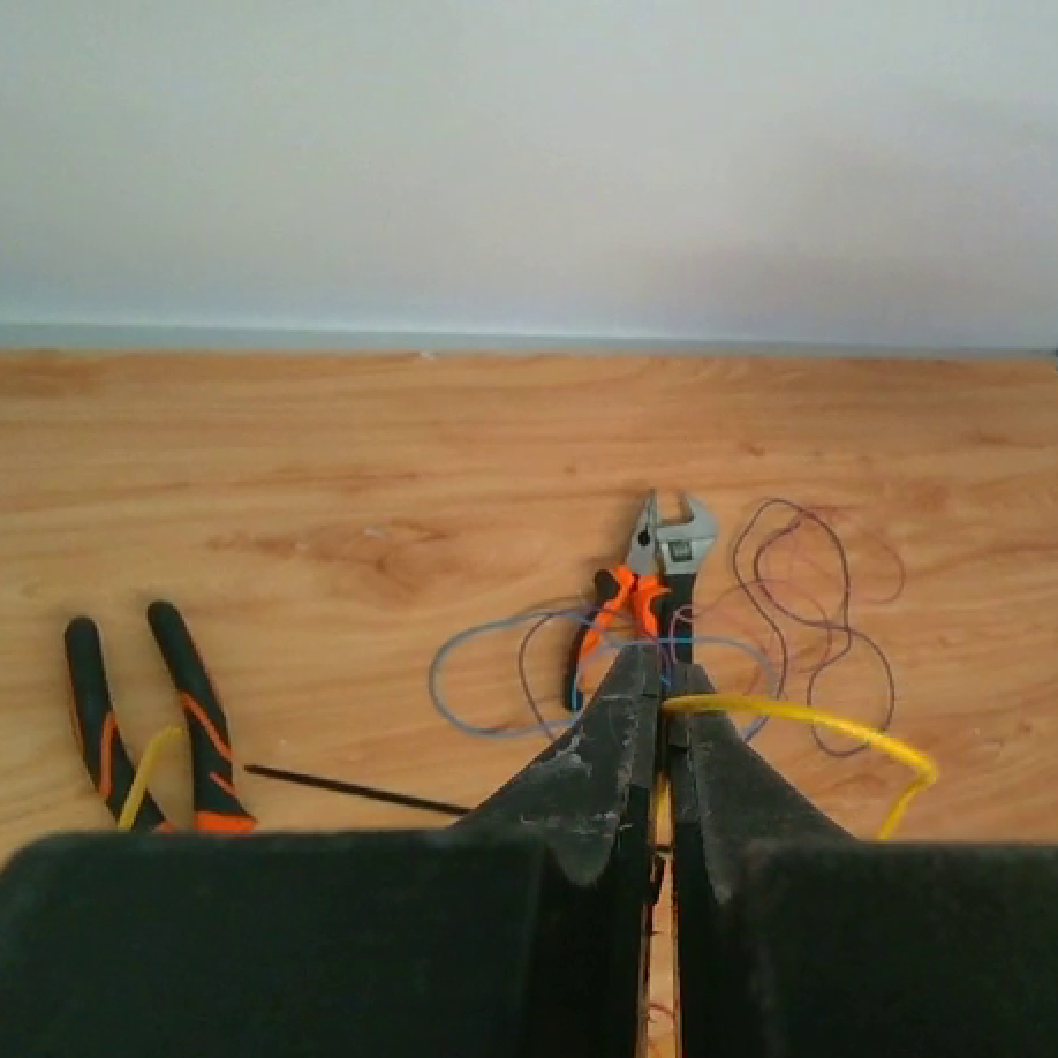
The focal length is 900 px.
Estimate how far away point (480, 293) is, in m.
0.603
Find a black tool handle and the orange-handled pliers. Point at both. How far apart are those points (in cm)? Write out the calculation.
Black tool handle: at (217, 805), depth ~ 40.3 cm
Orange-handled pliers: at (632, 586), depth ~ 54.9 cm
Gap across the image ~ 20.5 cm
Depth gap = 54.9 - 40.3 = 14.6 cm
Total distance = sqrt(gap across the image**2 + depth gap**2) = sqrt(20.5**2 + 14.6**2) = 25.2 cm
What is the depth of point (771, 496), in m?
0.655
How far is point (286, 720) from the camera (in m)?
0.451
